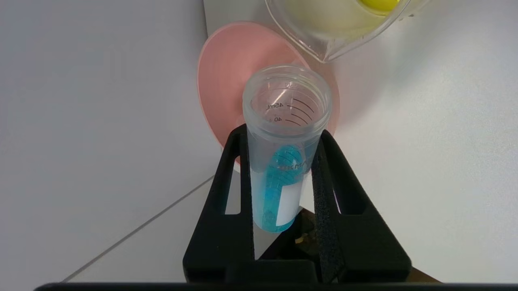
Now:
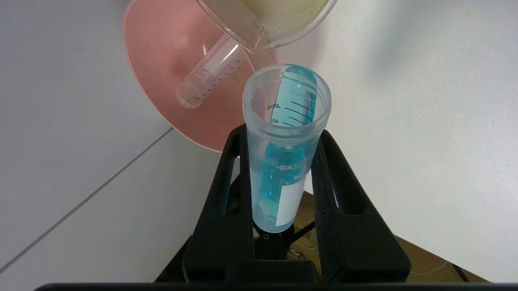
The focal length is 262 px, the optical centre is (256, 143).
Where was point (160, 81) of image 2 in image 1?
[223, 115]
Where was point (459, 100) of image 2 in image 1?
out of view
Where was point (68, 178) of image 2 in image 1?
[128, 204]
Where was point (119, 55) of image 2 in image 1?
[188, 95]
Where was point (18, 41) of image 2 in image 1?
[115, 76]
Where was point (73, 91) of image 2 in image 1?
[146, 122]
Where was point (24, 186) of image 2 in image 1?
[91, 205]
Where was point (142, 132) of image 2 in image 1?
[198, 168]
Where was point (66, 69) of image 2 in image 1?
[145, 102]
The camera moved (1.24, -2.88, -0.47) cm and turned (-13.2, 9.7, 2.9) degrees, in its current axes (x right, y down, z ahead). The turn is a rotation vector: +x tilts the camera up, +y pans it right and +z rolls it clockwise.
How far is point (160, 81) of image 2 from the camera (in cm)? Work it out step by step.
Match in image 1: (223, 115)
Lens distortion: small
Without the rotation = (223, 115) rotated by (13.2, -9.7, -2.9) degrees = (170, 52)
Disparity in y = 52 - 81 = -29 px
Pixels from centre = 52 - 143 = -91 px
Depth = (focal length × move down - pixels from centre × move ahead) / disparity = (262 × (-2.88) - (-91) × (-0.47)) / (-29) = (-754.56 - 42.77) / (-29) = -797.33 / (-29) = 27.5 cm
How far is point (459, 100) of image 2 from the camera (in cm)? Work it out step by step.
Match in image 1: out of view, so can't triangulate
Depth by eye ≈ 19.5 cm
